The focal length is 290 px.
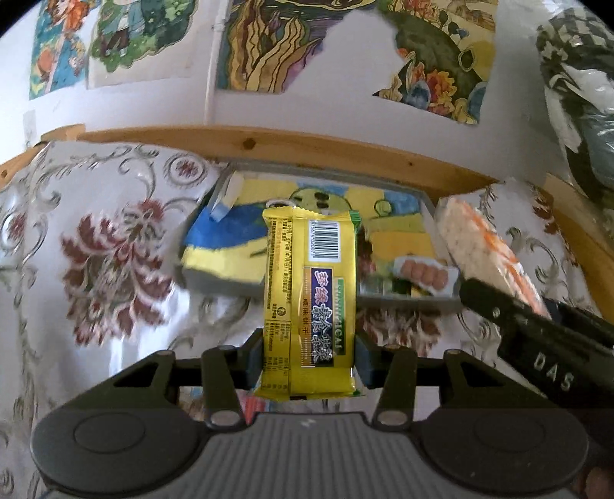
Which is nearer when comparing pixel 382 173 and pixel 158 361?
pixel 158 361

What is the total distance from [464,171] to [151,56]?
0.647 meters

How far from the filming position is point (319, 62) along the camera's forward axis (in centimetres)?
41.3

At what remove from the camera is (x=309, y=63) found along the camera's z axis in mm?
414

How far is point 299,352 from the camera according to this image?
136mm

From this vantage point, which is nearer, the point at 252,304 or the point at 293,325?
the point at 293,325

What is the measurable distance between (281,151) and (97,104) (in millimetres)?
436

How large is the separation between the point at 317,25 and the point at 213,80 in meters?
0.213

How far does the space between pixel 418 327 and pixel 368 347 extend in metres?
0.226

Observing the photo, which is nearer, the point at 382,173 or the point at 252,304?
the point at 252,304

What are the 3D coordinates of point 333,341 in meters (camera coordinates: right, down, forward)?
(0.012, 0.037, 0.139)

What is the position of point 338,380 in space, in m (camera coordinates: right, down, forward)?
(0.014, 0.057, 0.134)

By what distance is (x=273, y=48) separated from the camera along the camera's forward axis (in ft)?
1.290

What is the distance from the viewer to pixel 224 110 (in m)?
0.456

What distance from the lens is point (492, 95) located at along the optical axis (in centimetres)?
42.7

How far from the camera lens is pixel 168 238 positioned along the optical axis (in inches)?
12.55

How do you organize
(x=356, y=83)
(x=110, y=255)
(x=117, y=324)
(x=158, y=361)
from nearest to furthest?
1. (x=158, y=361)
2. (x=117, y=324)
3. (x=110, y=255)
4. (x=356, y=83)

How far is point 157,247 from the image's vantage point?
12.06 inches

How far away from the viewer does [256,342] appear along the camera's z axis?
121 millimetres

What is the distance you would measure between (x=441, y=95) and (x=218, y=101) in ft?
1.411

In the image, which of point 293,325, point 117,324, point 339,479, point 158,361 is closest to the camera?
point 339,479

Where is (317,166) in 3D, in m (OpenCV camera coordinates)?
(0.014, -0.171, 0.468)

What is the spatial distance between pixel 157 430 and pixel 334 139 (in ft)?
1.542
